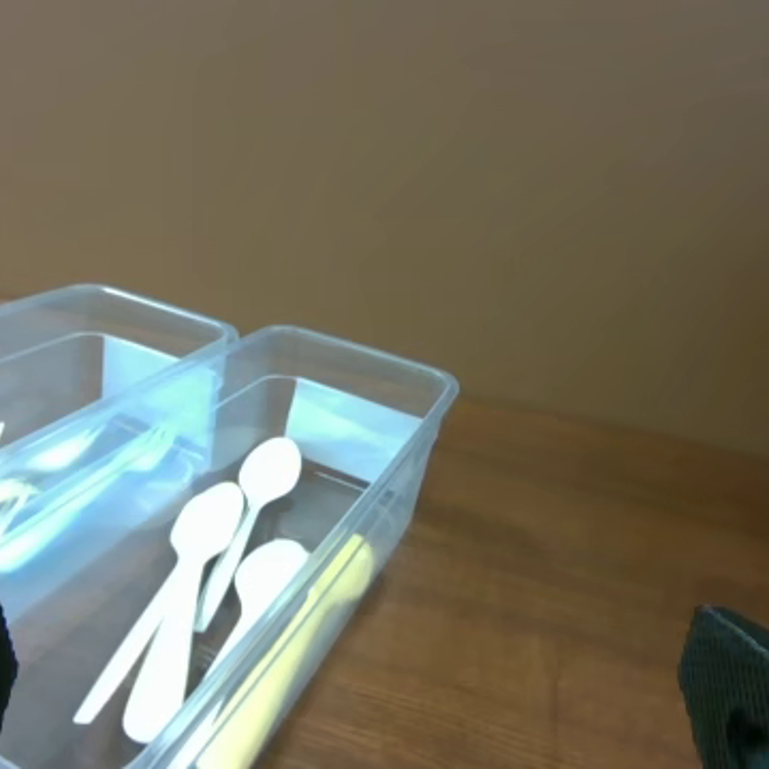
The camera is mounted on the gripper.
- Camera view: the container at 45,541 left or right of the gripper?
= left
- how far in front of the tool tip is the container at 45,541, along the approach
In inches, please. Roughly is fine. Leave out the unit.
= 8
